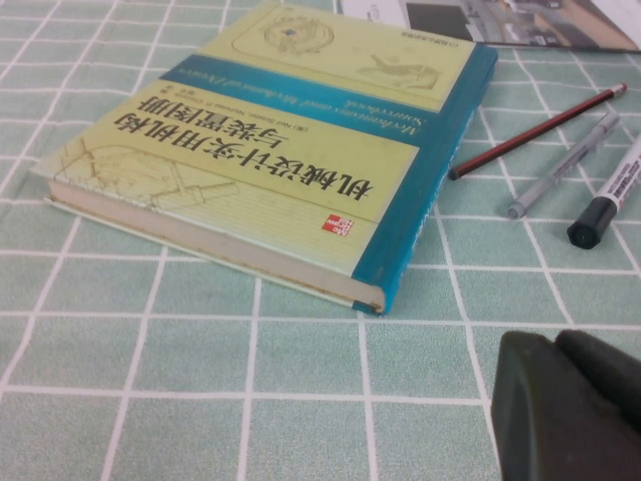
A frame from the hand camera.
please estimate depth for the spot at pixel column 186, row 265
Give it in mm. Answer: ~300 millimeters.
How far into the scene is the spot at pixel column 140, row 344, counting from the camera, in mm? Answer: ~265 millimeters.
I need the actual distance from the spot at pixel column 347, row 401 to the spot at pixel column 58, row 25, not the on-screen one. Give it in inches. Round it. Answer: ~17 inches.
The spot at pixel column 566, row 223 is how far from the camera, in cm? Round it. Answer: ~33 centimeters.
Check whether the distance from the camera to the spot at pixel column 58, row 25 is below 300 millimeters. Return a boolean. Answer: False
